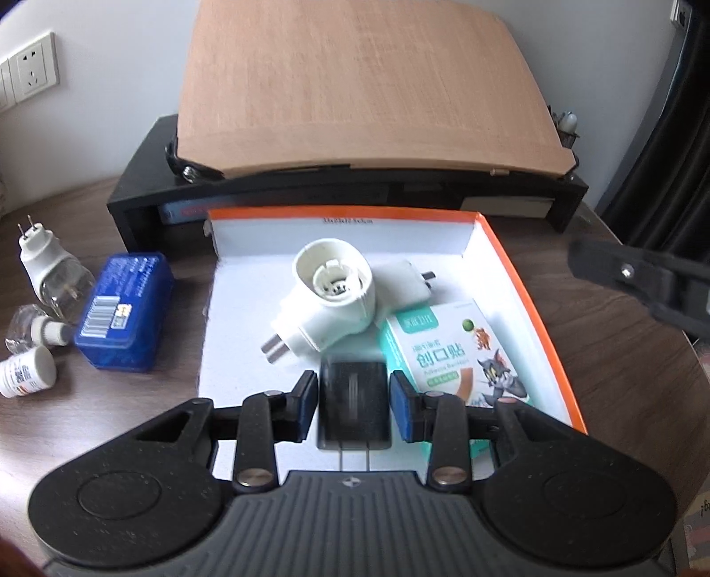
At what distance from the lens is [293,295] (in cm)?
19.9

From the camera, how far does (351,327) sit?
0.680ft

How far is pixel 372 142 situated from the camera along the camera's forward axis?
0.226 m

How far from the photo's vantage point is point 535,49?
34.7 centimetres

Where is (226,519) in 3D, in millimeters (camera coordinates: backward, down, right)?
(-46, 38, -22)

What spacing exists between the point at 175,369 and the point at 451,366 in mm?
183

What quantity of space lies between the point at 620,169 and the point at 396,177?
761 millimetres

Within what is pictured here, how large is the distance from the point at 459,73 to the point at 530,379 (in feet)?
0.987

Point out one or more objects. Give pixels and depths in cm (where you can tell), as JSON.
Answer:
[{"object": "blue case", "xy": [124, 310], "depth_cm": 19.1}, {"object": "black charger", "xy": [353, 408], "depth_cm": 13.7}, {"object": "bandage carton", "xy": [457, 355], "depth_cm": 19.6}, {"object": "orange-edged box", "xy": [484, 270], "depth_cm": 26.7}, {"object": "white plug", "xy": [40, 253]}, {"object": "small white bottle", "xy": [26, 370]}]

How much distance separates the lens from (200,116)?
21.2cm

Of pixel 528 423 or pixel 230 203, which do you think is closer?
pixel 528 423

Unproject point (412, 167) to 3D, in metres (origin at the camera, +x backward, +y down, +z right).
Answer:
(-0.242, -0.107, 0.046)

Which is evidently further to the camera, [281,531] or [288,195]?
[288,195]

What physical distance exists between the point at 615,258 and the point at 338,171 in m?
0.193

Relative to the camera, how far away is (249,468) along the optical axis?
0.063 meters

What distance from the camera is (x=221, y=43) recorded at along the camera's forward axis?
21.8cm

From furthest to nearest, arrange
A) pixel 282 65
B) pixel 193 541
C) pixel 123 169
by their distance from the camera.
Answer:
pixel 123 169
pixel 282 65
pixel 193 541

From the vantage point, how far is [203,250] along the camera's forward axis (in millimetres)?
277
